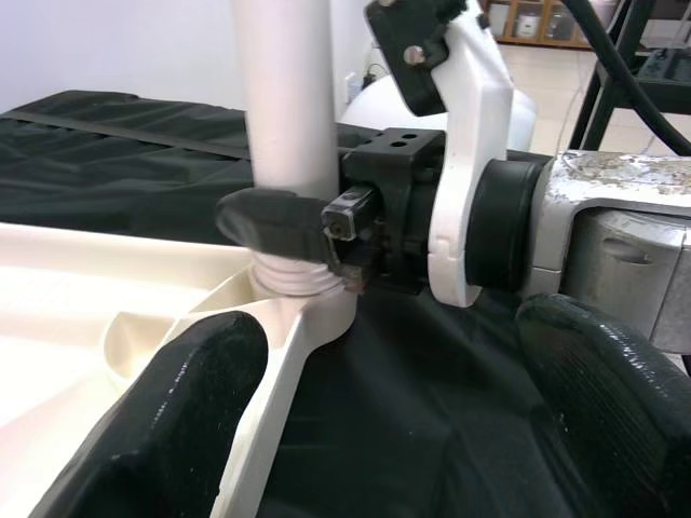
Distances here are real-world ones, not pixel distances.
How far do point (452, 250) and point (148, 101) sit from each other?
0.444m

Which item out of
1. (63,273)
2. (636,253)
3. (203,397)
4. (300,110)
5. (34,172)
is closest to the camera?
(203,397)

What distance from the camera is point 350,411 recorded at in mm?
181

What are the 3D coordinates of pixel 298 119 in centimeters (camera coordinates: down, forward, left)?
(-5.1, 15.8, 1.8)

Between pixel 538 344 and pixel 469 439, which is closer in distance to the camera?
pixel 538 344

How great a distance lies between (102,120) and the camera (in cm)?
42.7

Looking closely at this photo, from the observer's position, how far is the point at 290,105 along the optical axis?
15.5 centimetres

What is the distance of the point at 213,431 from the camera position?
7.5cm

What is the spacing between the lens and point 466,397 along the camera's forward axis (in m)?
0.189

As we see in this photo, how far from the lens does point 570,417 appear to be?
7.8 centimetres

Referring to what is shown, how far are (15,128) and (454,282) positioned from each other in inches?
18.79

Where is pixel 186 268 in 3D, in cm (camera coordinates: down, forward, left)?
(0.4, 22.6, 8.4)

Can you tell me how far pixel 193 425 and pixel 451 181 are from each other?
103mm

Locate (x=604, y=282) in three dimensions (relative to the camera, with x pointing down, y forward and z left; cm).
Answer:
(0.6, 12.2, -7.1)

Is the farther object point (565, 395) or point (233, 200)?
point (233, 200)

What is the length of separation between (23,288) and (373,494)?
20.6 cm

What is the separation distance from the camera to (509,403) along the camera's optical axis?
7.44 inches

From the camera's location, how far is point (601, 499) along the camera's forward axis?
69mm

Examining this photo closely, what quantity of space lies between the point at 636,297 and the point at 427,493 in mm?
98

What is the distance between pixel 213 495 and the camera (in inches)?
2.95

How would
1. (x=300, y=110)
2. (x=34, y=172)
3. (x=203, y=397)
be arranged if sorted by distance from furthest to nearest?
(x=34, y=172)
(x=300, y=110)
(x=203, y=397)

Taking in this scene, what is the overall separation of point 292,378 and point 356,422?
0.032 meters

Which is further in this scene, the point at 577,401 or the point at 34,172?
the point at 34,172
